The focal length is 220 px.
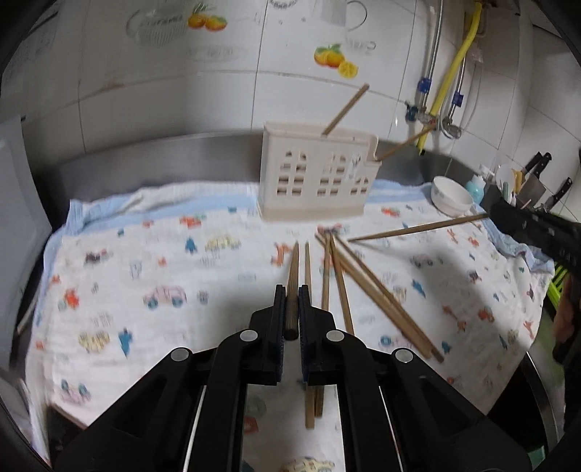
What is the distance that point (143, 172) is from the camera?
31.2 cm

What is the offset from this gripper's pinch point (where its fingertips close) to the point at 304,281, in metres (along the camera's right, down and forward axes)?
(0.015, 0.022, 0.137)

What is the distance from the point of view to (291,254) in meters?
0.299

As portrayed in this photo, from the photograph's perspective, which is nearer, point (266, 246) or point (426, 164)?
point (266, 246)

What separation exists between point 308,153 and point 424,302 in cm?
25.8

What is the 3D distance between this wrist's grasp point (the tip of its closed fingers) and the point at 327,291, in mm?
138

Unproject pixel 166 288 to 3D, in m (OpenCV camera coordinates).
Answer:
(-0.147, 0.063, 0.227)

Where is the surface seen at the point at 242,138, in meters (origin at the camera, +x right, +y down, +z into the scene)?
(-0.085, -0.162, 0.344)

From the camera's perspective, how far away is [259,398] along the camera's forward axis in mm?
157

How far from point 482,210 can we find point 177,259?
0.723m

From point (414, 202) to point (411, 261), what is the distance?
0.230m

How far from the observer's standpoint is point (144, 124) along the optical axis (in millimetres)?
284

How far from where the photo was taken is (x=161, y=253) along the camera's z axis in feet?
0.866

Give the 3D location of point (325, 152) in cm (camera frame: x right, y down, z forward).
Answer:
(4.5, -11.2, 28.8)

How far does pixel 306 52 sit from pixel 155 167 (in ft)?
1.085

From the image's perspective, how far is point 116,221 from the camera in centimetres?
29.3

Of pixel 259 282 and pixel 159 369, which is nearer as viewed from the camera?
pixel 159 369

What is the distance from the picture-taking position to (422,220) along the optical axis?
1.393 feet

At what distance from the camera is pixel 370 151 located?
35.2cm

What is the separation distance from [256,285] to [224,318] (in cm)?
5.7

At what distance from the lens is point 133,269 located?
234 mm

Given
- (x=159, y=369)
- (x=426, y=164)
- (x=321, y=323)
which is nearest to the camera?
(x=159, y=369)

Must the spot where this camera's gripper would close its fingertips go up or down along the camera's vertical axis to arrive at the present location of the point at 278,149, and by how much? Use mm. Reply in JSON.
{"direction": "up", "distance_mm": 144}

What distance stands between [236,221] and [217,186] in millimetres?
84

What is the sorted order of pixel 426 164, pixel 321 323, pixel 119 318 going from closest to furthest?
pixel 321 323
pixel 119 318
pixel 426 164

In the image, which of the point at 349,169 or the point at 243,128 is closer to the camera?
the point at 349,169

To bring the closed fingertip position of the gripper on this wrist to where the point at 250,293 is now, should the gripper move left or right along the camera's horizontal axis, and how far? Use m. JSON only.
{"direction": "left", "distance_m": 0.047}
